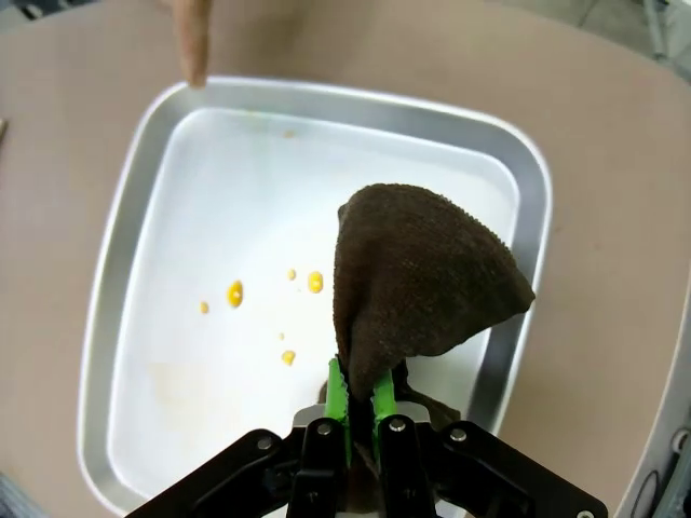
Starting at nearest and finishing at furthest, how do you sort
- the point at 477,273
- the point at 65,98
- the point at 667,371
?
the point at 477,273 < the point at 667,371 < the point at 65,98

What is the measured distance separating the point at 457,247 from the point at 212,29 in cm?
31.1

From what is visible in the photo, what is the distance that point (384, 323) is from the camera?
116 millimetres

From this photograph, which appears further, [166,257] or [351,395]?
[166,257]

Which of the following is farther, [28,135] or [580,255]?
[28,135]

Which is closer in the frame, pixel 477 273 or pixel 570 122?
pixel 477 273

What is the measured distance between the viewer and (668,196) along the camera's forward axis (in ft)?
0.736

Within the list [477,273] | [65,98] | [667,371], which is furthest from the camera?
[65,98]

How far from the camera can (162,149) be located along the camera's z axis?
280mm

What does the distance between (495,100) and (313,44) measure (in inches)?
5.71

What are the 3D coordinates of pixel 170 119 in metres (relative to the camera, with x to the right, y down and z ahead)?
(-0.138, -0.115, 0.274)

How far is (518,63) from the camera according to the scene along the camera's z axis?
0.822 feet

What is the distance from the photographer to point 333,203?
0.262 meters

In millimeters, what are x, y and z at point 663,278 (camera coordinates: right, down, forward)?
(229, 10, 219)

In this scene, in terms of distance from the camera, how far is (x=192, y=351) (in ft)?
0.884

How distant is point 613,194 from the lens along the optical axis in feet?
0.766

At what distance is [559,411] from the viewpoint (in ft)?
0.750

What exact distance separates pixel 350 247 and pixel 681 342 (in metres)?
0.275

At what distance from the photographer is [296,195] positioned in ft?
0.876

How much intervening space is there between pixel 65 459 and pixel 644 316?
1.702 feet

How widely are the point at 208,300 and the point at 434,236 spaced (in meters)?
0.202

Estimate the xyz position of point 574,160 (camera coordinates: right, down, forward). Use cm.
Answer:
(16.1, -7.4, 24.0)

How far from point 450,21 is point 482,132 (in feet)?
0.351
